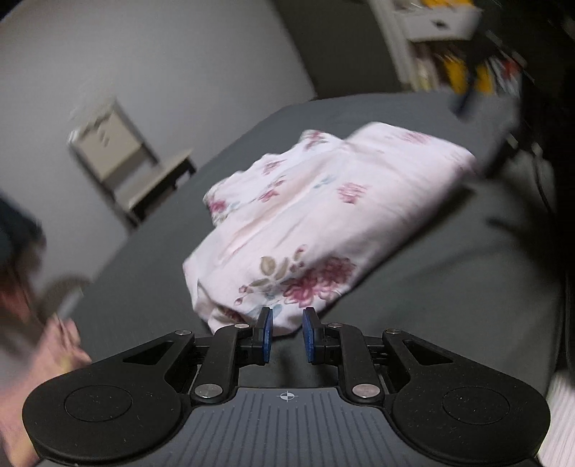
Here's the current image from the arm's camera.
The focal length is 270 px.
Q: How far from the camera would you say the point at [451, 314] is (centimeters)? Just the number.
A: 16
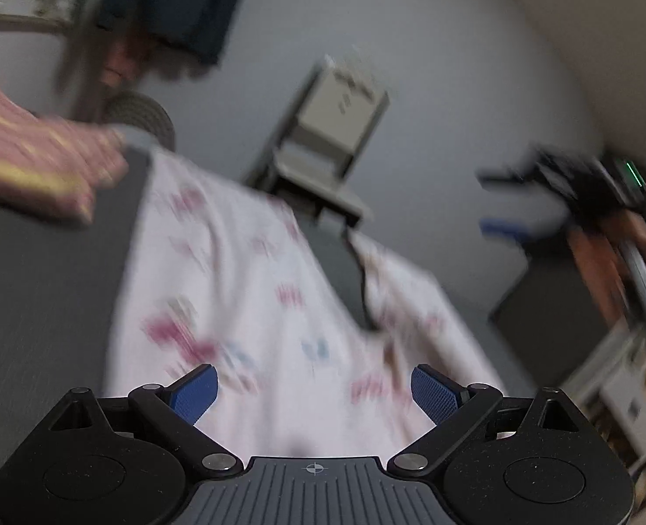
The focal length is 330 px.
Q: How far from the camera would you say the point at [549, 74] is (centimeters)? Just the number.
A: 154
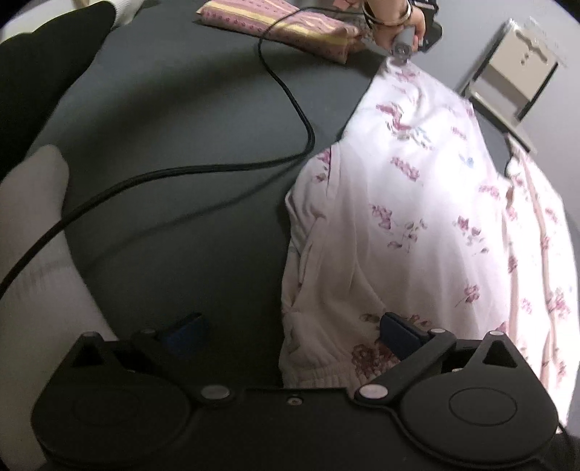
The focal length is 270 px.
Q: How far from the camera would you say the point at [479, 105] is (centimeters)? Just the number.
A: 84
